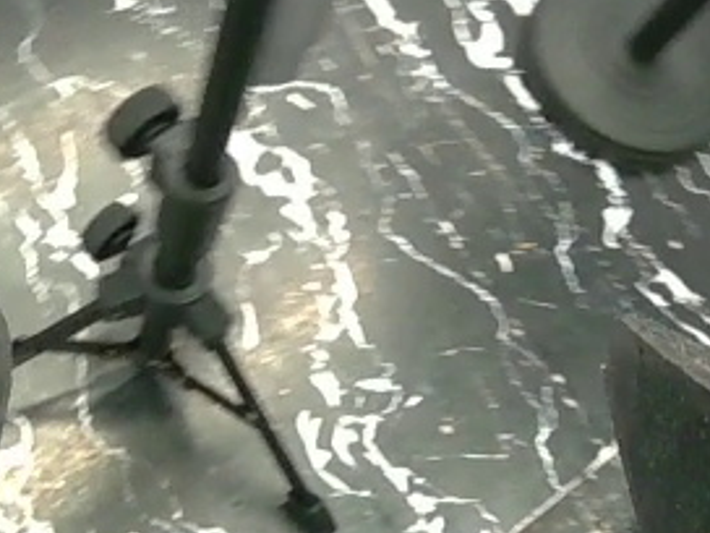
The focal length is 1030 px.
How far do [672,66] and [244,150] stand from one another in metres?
0.222

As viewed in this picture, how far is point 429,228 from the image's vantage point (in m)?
0.448

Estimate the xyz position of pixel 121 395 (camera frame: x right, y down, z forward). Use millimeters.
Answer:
(-89, 49, 388)

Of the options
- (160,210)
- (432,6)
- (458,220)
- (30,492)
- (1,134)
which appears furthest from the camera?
(432,6)

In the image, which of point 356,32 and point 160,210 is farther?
point 356,32

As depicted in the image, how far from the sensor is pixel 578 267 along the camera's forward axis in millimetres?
459

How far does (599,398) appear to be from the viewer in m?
0.439

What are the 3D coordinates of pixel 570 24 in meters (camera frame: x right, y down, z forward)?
(0.105, -0.118, 0.497)

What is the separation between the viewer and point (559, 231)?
0.464 meters

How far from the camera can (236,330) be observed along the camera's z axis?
408 mm

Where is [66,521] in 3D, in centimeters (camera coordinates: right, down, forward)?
(-10.3, 9.1, 36.7)

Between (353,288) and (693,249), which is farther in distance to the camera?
(693,249)

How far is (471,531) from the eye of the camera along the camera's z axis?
404 mm

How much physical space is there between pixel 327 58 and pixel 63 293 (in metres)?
0.162

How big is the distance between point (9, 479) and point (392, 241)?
0.181m

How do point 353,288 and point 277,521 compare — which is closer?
point 277,521

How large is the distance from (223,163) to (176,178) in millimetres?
14

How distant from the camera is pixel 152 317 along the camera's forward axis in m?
0.317

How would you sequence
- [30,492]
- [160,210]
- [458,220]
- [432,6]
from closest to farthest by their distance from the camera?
[160,210] → [30,492] → [458,220] → [432,6]

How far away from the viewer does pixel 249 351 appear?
40.7 centimetres

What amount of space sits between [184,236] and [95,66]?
196 millimetres

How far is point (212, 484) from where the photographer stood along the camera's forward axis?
38.5 cm

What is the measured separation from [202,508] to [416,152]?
18.1cm
